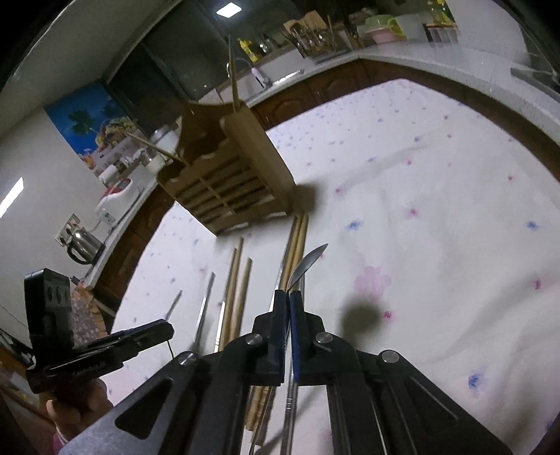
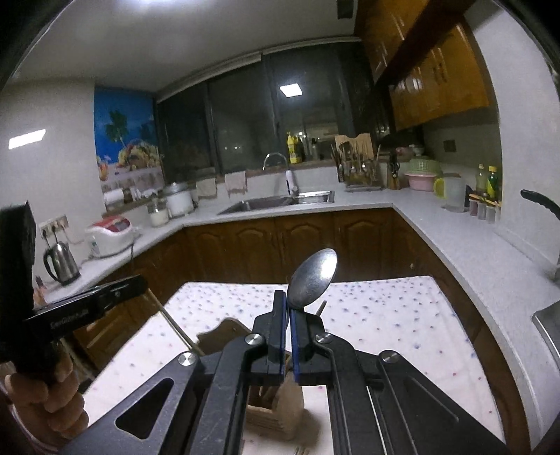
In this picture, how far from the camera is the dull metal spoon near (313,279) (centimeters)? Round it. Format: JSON {"estimate_cm": 11}
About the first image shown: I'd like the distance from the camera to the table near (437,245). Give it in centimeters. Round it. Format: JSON {"estimate_cm": 14}
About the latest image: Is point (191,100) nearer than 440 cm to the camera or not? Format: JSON {"estimate": true}
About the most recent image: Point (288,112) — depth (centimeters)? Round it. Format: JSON {"estimate_cm": 169}
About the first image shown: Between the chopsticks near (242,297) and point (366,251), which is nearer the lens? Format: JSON {"estimate": "point (366,251)"}
